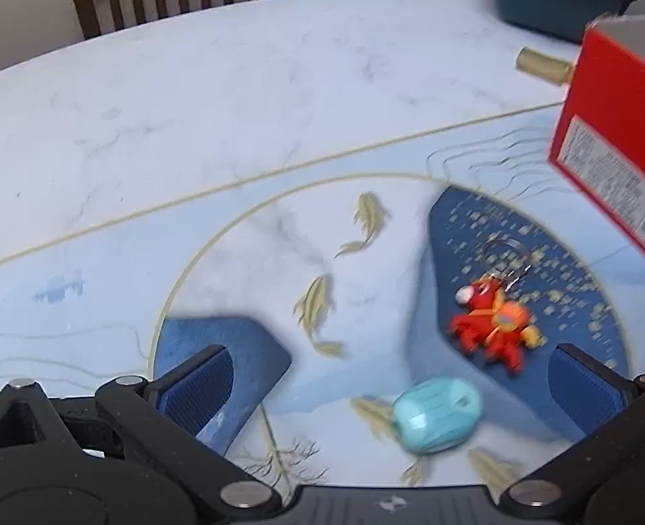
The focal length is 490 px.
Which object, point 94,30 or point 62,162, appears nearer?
point 62,162

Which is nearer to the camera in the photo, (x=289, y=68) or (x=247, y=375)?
(x=247, y=375)

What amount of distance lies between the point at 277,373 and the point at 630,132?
24.0cm

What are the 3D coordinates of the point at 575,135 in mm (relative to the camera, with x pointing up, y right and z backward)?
(83, 165, -287)

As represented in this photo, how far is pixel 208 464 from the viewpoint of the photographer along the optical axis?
0.07m

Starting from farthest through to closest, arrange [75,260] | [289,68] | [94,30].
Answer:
[94,30] > [289,68] > [75,260]

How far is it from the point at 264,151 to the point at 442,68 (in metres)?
0.19

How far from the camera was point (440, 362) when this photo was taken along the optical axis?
0.762 ft

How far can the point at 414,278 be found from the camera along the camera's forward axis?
0.27 m

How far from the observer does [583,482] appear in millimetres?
59

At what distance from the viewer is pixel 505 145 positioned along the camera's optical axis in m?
0.34

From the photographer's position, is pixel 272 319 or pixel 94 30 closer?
pixel 272 319

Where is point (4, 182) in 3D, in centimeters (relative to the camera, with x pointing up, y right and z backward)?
(5.8, -25.6, -33.1)

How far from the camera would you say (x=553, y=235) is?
280 mm

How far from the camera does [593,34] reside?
0.24 m

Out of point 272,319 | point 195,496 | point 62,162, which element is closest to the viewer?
point 195,496

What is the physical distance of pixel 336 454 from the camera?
207 mm

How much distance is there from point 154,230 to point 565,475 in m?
0.28

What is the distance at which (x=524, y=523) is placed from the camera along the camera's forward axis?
5.4 centimetres

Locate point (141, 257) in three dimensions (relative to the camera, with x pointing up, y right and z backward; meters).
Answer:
(0.002, -0.108, -0.281)

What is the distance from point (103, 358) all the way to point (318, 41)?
34.4 cm

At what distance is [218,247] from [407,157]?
0.464 feet
